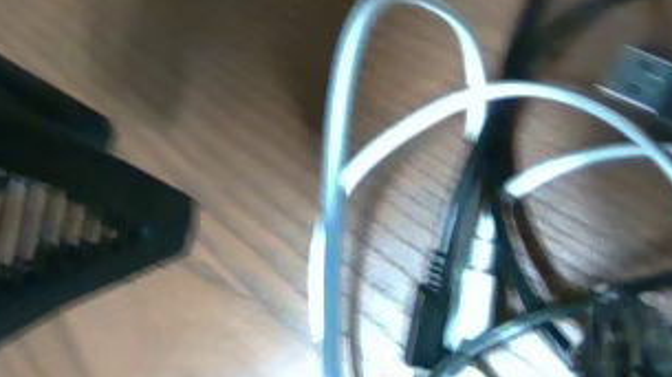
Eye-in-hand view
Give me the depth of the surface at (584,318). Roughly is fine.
178 mm

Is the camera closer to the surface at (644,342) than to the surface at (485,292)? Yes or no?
yes

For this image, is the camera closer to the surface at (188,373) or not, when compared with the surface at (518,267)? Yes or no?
no

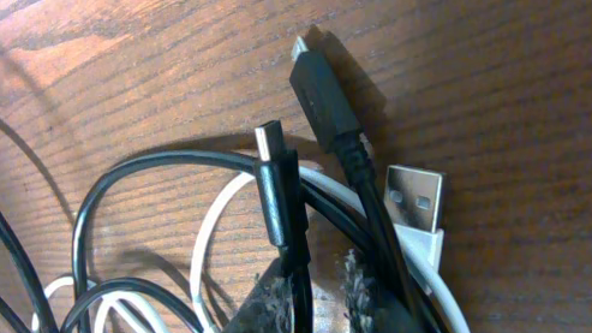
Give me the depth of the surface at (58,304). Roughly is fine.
179 mm

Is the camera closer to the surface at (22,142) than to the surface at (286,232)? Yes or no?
no

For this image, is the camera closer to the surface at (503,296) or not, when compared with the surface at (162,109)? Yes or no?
yes

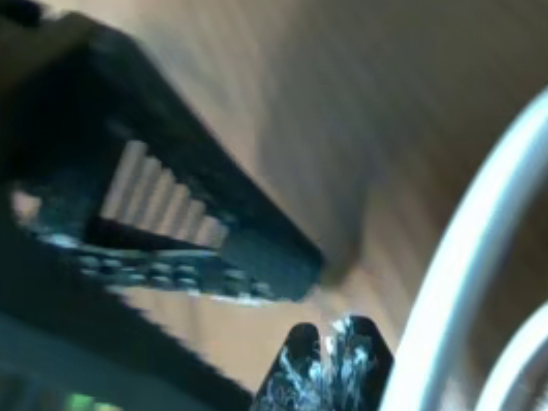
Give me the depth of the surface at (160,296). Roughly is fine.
256 mm

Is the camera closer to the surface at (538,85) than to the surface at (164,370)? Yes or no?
no

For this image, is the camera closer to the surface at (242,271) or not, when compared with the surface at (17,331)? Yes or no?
no

